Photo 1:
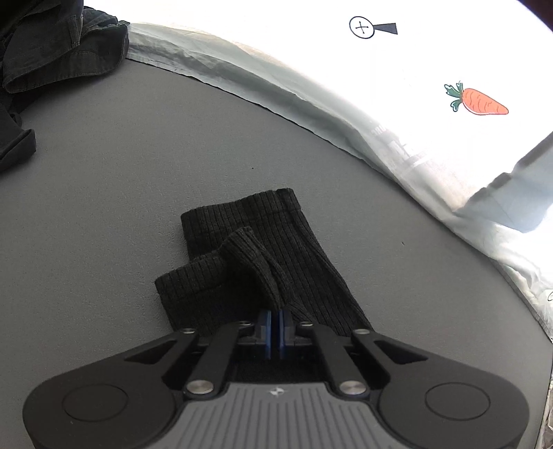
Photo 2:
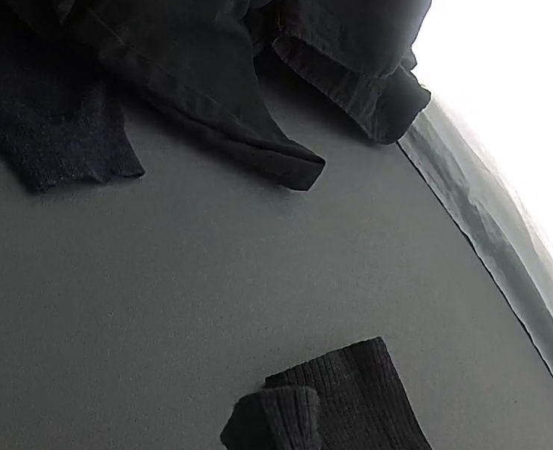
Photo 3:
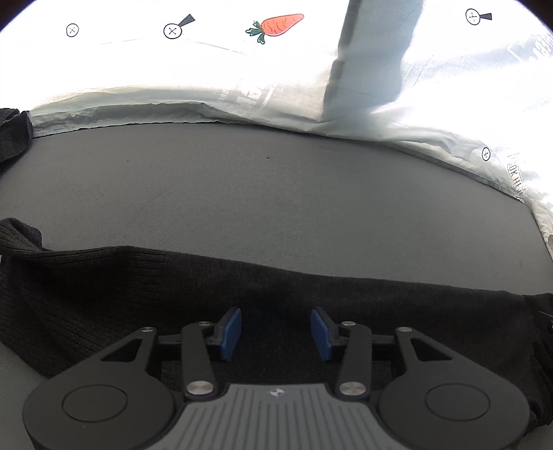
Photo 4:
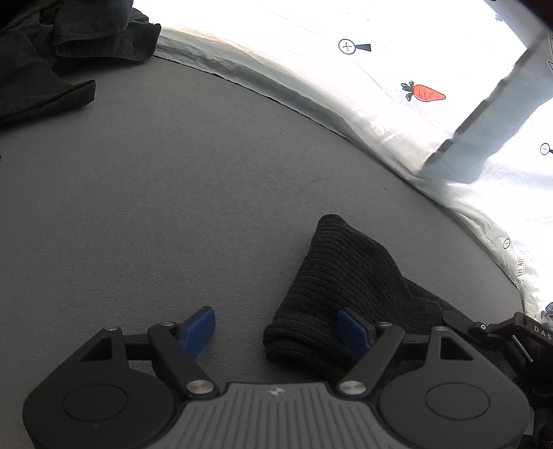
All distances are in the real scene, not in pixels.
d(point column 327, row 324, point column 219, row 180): 15.4 centimetres
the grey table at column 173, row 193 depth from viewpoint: 19.6 centimetres
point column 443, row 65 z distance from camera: 24.6 centimetres
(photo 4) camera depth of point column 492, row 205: 39.1 centimetres
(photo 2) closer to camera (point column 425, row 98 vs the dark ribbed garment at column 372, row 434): the dark ribbed garment at column 372, row 434
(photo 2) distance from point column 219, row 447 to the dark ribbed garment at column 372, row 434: 9.9 centimetres
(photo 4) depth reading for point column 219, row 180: 22.4 centimetres
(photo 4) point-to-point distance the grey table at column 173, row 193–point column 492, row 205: 57.1 centimetres
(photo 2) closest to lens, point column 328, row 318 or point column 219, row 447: point column 219, row 447
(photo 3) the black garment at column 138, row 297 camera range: 14.8 centimetres
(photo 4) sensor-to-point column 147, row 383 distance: 5.8 centimetres
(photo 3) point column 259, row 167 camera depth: 27.2 centimetres
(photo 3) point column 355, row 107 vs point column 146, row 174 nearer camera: point column 146, row 174
